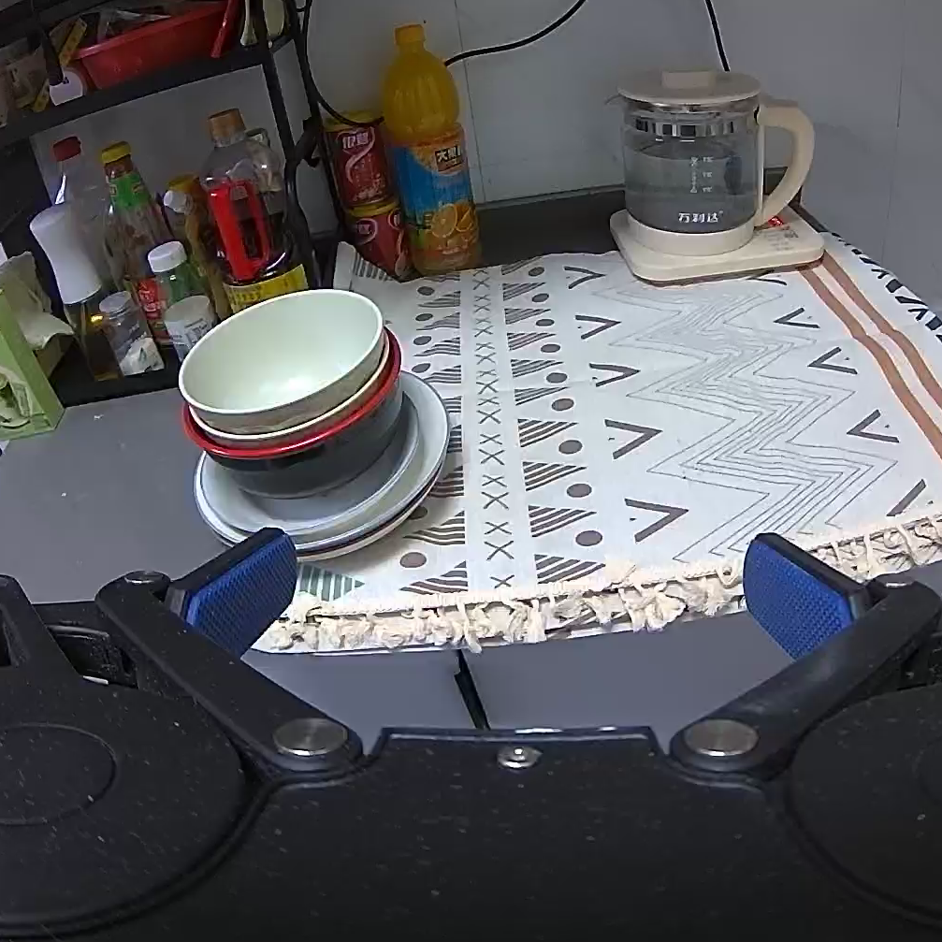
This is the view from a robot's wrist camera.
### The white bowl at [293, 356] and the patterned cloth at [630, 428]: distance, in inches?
10.5 inches

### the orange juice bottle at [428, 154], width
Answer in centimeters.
Approximately 8.0 centimeters.

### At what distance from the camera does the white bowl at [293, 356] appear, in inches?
20.4 inches.

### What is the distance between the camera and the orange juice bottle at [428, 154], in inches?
Roughly 27.2 inches.

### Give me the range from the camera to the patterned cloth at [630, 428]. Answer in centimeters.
About 53.8 centimeters.

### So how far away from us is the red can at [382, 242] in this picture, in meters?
Estimated at 0.759 meters.

